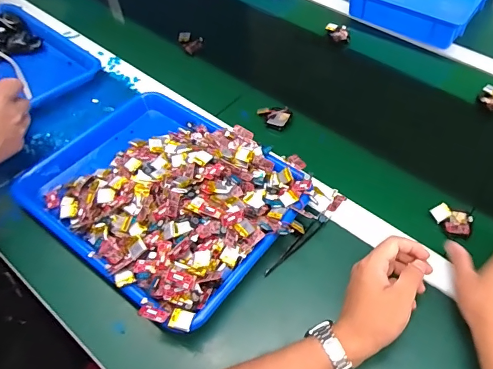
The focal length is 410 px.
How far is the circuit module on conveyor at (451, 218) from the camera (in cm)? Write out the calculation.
Edge pixels: (429, 211), (471, 228)
Actual span ≈ 6.0 cm
Apparent span = √((471 - 429)² + (228 - 211)²) = 45 px
Depth = focal length · actual span / apparent span = 410 · 6.0 / 45 = 54.7 cm
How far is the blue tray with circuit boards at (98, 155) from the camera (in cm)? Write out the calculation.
Edge pixels: (81, 133), (247, 274)
Actual span ≈ 28.8 cm
Apparent span = √((247 - 81)² + (274 - 133)²) = 218 px
Depth = focal length · actual span / apparent span = 410 · 28.8 / 218 = 54.2 cm
